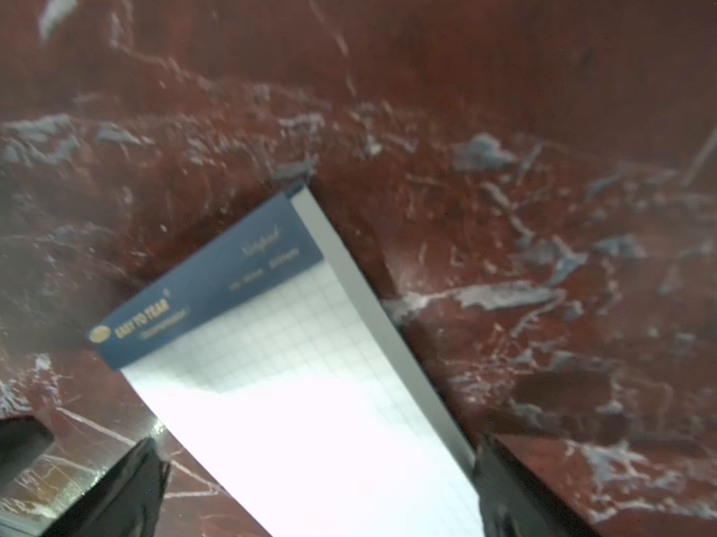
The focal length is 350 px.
Which would the camera see as farther away: pixel (113, 119) or pixel (152, 427)?
Options: pixel (113, 119) | pixel (152, 427)
=> pixel (152, 427)
Work out how far pixel (576, 264) is from the camera's viewpoint.
Options: 1.7 inches | 6.1 inches | 11.4 inches | 3.2 inches
=> 3.2 inches
Estimate depth: pixel (339, 95).
Options: 2.9 inches | 1.6 inches
=> 2.9 inches
How much distance separates the camera from pixel (50, 355)?
Options: 12.1 inches | 25.9 inches | 5.7 inches
=> 5.7 inches
What distance separates pixel (66, 120) from the camera?
Options: 2.3 inches | 3.4 inches | 5.2 inches
=> 3.4 inches
distance from camera to pixel (584, 150)?
Options: 1.6 inches | 2.8 inches
=> 2.8 inches
How far is pixel (113, 119) located from pixel (584, 150)?
Options: 4.3 inches | 7.7 inches | 13.8 inches
=> 4.3 inches
